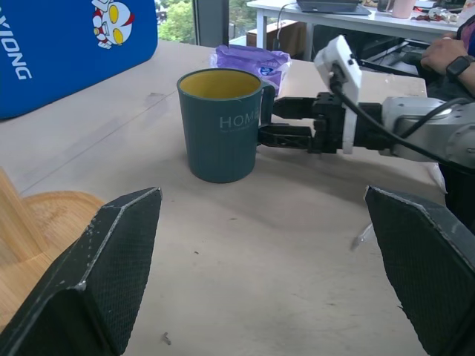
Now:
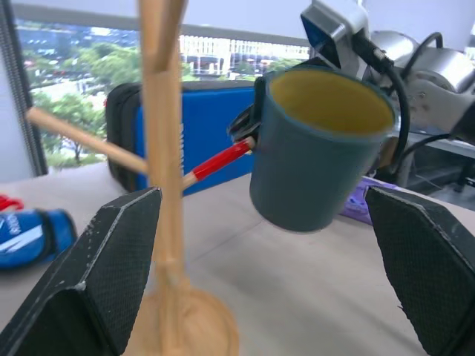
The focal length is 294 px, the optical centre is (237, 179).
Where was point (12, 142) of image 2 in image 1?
out of view
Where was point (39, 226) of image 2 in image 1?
out of view
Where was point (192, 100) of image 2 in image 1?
out of view
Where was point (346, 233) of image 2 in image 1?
hidden
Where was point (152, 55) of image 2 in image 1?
out of view
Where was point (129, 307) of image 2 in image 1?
on the gripper
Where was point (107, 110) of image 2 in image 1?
out of view
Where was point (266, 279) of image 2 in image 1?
[151, 167]
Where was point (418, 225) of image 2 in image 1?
on the gripper
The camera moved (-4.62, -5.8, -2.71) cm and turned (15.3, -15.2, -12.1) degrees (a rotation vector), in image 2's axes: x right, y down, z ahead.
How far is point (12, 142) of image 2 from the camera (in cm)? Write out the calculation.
Match in image 1: out of view, so can't triangulate
Depth: about 80.1 cm
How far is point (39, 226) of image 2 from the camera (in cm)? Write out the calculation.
Match in image 1: out of view, so can't triangulate
Depth: about 33.1 cm
